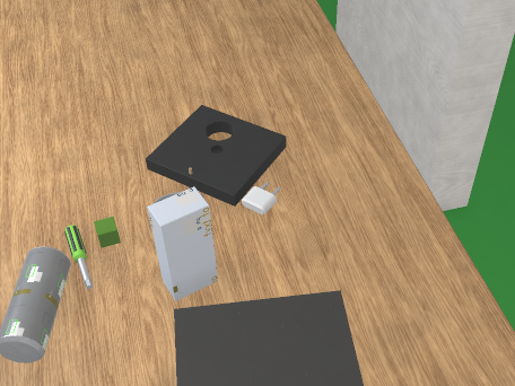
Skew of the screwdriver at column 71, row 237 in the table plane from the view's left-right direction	68 degrees
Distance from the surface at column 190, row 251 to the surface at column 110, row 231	6 inches
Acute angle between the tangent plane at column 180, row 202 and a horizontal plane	0 degrees
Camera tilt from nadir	45 degrees
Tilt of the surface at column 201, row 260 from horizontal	90 degrees
